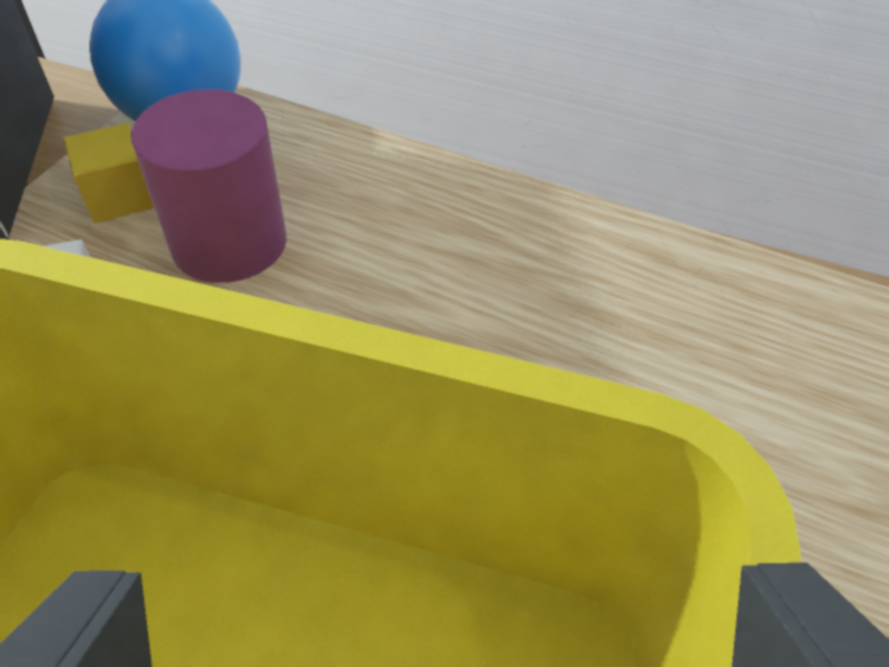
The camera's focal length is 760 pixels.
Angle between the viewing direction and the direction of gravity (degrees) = 39
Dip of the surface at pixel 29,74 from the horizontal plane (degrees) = 90
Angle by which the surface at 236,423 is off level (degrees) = 90
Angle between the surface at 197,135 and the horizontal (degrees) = 0
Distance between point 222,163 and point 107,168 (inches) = 2.6
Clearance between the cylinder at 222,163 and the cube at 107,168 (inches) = 0.5
